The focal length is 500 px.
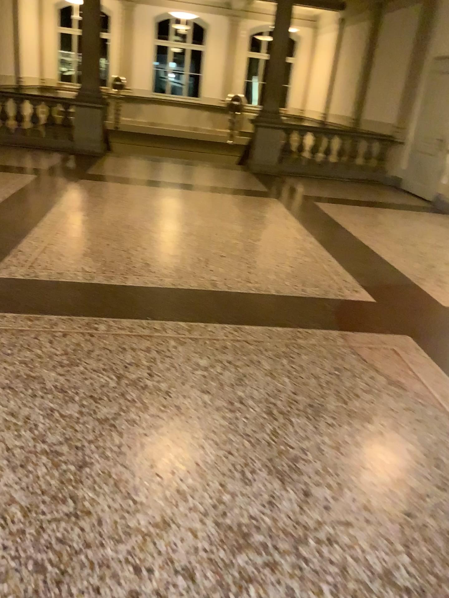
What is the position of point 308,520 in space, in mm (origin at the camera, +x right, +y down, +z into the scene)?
(290, 781, 1696)

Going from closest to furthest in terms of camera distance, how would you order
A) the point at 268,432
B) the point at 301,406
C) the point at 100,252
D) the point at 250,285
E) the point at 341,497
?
1. the point at 341,497
2. the point at 268,432
3. the point at 301,406
4. the point at 250,285
5. the point at 100,252

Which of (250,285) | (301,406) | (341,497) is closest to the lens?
(341,497)

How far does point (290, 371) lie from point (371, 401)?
17.2 inches

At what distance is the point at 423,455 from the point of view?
210cm

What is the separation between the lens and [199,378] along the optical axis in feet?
8.05

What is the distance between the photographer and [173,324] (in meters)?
3.01

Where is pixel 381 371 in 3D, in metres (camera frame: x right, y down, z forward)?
(0.87, 0.44, 2.74)

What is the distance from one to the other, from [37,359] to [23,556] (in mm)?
1151

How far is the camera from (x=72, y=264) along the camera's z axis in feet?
12.4

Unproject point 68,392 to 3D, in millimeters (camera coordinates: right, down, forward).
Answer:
(-698, 449, 2227)

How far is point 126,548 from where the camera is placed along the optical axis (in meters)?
1.52

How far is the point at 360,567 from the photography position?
61.3 inches

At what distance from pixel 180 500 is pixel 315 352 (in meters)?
1.38

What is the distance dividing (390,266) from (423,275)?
0.96 ft

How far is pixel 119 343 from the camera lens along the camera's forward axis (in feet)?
8.90

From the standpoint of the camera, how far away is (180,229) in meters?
4.89

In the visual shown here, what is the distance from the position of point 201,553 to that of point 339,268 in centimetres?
322

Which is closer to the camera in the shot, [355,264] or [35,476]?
[35,476]

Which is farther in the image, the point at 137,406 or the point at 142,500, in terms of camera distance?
the point at 137,406

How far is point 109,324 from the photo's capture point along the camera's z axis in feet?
9.53

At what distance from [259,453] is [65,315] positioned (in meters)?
1.56

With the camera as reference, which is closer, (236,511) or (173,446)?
(236,511)
